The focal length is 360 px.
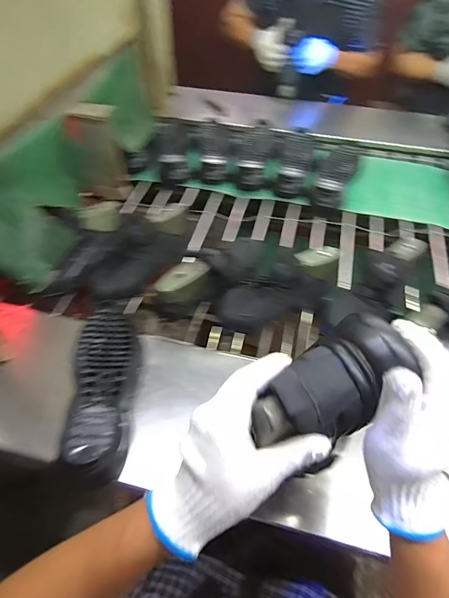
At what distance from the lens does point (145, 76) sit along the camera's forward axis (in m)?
1.098

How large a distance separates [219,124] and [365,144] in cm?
44.2

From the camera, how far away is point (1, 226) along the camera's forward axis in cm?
67.6

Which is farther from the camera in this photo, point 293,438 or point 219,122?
point 219,122

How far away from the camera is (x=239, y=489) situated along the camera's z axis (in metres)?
0.292

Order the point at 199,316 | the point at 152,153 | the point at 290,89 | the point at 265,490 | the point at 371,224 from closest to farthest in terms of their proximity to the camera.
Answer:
1. the point at 265,490
2. the point at 199,316
3. the point at 371,224
4. the point at 152,153
5. the point at 290,89

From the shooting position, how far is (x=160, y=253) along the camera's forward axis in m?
0.806

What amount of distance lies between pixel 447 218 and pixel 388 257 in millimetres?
408

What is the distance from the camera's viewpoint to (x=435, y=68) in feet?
4.224

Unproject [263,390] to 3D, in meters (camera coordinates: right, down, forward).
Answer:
(0.034, 0.078, 0.310)

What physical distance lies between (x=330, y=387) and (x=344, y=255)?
611mm

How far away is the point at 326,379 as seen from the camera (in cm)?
30.5

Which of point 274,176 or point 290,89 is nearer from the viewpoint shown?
point 274,176

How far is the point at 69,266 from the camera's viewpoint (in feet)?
2.425

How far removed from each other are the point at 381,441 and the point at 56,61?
36.69 inches

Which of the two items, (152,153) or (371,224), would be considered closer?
(371,224)

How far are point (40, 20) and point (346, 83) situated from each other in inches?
46.69

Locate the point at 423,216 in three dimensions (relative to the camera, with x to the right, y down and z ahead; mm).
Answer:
(510, -212, 932)

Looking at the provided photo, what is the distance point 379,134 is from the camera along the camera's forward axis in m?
1.383

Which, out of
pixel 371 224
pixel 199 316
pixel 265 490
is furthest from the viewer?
pixel 371 224

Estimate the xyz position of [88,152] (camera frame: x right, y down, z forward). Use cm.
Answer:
(-30.3, -32.9, 81.2)

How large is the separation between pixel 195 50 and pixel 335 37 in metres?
0.514

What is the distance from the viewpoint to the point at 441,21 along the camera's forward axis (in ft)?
4.065
